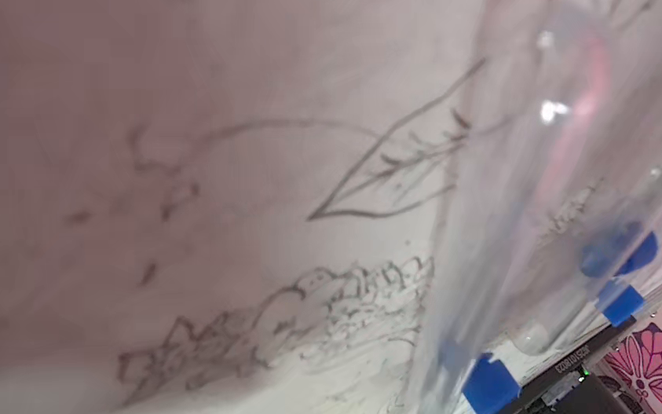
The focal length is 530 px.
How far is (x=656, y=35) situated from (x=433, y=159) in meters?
0.04

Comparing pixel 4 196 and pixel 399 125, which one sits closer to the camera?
pixel 4 196

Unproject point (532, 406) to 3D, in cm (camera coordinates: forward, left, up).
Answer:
(46.7, -17.4, -16.1)

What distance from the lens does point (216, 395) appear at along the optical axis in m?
0.09

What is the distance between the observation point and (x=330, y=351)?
107 millimetres

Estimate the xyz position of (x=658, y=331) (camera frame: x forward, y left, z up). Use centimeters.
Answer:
(70.8, -43.6, -15.4)

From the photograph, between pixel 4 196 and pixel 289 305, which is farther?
pixel 289 305

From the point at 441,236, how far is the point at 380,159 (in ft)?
0.12

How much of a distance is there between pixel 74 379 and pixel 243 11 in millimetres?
47

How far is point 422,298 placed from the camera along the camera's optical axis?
0.11m

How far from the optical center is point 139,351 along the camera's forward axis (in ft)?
0.22

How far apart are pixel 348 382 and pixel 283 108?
0.09 m

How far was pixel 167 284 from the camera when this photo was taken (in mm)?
60

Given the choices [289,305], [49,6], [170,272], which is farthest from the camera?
[289,305]

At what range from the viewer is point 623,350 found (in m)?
0.76

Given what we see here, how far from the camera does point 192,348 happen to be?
0.07 m

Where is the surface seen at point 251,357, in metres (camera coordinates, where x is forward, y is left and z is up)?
(0.087, 0.013, -0.023)

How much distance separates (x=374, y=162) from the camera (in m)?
0.07

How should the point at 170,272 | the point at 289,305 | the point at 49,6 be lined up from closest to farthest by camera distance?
the point at 49,6
the point at 170,272
the point at 289,305

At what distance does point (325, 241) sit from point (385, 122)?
0.78 inches

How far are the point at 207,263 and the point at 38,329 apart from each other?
18 mm

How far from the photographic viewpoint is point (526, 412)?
18.38 inches

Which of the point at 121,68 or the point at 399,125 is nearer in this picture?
the point at 121,68
